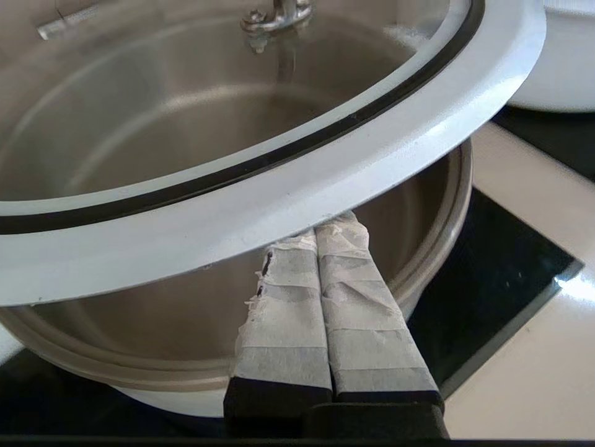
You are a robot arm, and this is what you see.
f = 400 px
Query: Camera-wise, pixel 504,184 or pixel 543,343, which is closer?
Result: pixel 543,343
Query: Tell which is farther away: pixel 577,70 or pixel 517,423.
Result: pixel 577,70
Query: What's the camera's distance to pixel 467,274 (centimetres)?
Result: 34.3cm
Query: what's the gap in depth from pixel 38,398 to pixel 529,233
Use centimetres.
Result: 8.4cm
